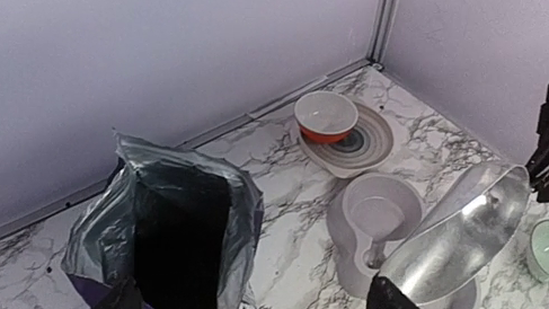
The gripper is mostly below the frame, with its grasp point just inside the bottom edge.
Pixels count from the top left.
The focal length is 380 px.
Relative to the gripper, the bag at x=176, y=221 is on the left.
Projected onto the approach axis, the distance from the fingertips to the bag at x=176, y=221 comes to 22.2 cm.
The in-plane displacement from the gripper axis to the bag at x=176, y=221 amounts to 7.6 cm to the left and 17.6 cm down.
